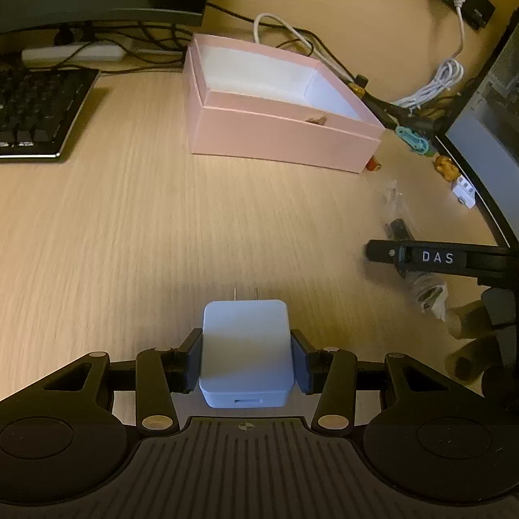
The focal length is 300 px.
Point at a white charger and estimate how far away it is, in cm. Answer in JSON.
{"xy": [246, 351], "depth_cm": 12.8}
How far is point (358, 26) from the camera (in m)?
0.38
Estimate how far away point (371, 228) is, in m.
0.28
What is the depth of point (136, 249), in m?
0.20
